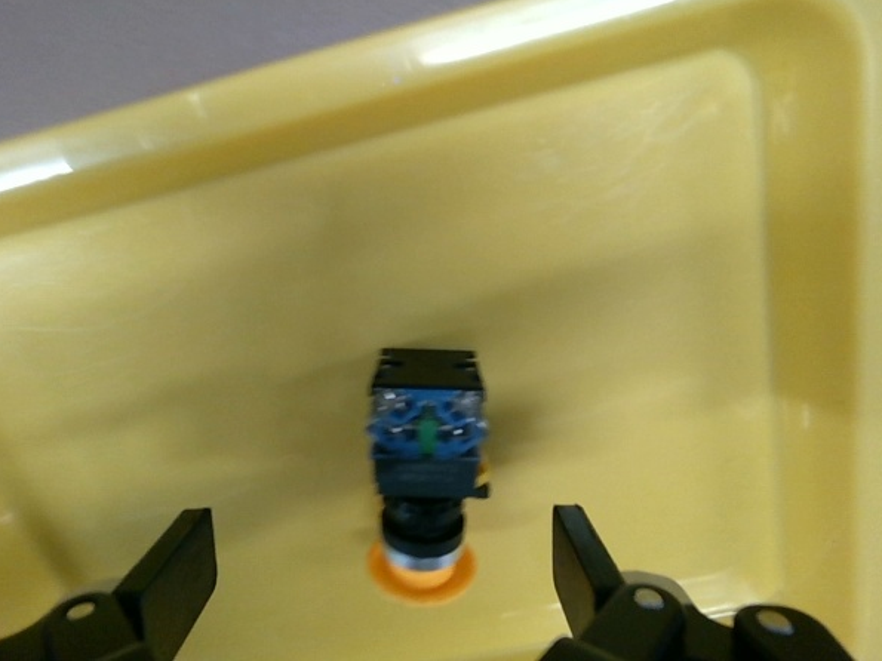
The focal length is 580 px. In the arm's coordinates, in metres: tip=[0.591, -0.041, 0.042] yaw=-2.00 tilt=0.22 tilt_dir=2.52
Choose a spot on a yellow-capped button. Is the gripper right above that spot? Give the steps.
Yellow-capped button: at (426, 470)
Spot straight below the gripper: (388, 480)
Gap right in the picture ~ 0.012 m
Gap up in the picture ~ 0.005 m
Picture right, in the arm's axes = (cos(yaw), sin(yaw)) = (cos(-2.00), sin(-2.00)) = (-0.416, -0.909)
Picture up, in the arm's axes = (-sin(yaw), cos(yaw)) = (0.909, -0.416)
Move = gap right * picture right + gap up * picture up = 0.012 * (-0.416, -0.909) + 0.005 * (0.909, -0.416) = (0.000, -0.013) m
New position = tip + move = (0.591, -0.041) + (0.000, -0.013) = (0.591, -0.054) m
Distance to move = sqrt(0.000**2 + (-0.013)**2) = 0.013 m
Lined up (within 0.02 m)? 0.013 < 0.02, so yes
